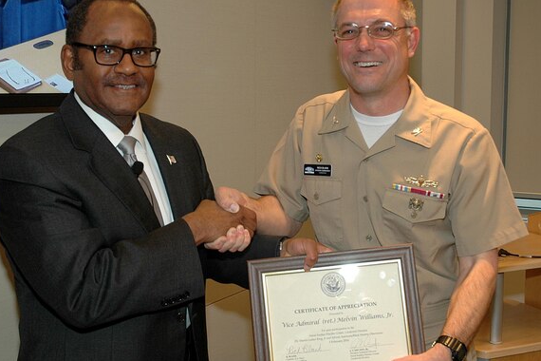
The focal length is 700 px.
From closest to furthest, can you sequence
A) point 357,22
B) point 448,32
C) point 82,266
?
point 82,266, point 357,22, point 448,32

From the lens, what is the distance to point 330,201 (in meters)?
2.17

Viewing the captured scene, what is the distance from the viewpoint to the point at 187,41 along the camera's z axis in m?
3.09

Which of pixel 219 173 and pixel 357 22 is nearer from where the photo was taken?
pixel 357 22

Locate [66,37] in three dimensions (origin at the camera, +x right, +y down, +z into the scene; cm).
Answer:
(-55, -39, 190)

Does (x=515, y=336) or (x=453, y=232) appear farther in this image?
(x=515, y=336)

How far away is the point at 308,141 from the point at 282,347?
2.26ft

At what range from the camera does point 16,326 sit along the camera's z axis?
7.58 feet

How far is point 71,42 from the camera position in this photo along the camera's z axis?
6.13 feet

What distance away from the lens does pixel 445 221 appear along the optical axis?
6.96ft

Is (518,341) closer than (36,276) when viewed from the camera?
No

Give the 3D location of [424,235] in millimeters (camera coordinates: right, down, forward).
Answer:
(459, 163, 2092)

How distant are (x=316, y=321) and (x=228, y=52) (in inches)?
70.1

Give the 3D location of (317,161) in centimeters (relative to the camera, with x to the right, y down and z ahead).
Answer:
(15, -6, 223)

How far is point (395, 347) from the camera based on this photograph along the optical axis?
191 cm

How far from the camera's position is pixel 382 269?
6.35 ft

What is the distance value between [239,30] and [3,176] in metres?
1.97

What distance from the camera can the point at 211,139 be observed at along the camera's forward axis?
3.29m

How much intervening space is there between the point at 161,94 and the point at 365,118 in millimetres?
1111

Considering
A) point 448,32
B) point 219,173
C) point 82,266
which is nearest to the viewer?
point 82,266

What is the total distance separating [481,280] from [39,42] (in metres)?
1.57

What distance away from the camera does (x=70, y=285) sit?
1625mm

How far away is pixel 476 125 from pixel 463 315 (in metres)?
0.57
